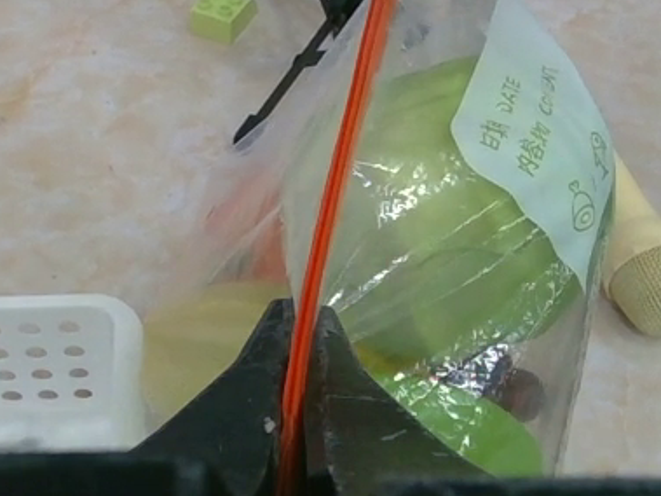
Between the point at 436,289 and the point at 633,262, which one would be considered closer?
the point at 436,289

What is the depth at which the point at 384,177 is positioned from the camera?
173mm

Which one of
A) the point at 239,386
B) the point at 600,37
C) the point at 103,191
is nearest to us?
the point at 239,386

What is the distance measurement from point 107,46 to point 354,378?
18.35 inches

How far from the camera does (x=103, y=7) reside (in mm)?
541

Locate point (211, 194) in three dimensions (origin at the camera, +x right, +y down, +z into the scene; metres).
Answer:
(-0.069, -0.031, 0.433)

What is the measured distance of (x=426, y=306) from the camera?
0.546 feet

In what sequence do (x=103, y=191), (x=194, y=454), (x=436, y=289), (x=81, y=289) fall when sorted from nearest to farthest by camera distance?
(x=194, y=454) → (x=436, y=289) → (x=81, y=289) → (x=103, y=191)

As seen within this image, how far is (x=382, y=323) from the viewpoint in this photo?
0.162 m

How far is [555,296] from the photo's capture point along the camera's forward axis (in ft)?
0.600

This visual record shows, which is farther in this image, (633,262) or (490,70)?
(633,262)

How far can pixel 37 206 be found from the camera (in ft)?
1.358

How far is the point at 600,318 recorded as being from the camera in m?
0.412

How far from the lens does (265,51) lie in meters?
0.530

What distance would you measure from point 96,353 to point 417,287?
7.05 inches

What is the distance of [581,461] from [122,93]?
0.346 m

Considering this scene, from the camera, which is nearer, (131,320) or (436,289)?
(436,289)

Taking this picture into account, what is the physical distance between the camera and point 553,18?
60.3cm

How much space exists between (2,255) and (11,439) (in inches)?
4.23

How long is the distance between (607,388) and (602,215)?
8.34 inches

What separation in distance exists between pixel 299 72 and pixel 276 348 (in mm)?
372

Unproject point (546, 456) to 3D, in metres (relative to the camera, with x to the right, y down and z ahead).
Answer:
(0.056, 0.054, 0.199)

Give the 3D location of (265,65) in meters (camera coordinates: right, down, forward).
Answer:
(-0.045, -0.127, 0.520)
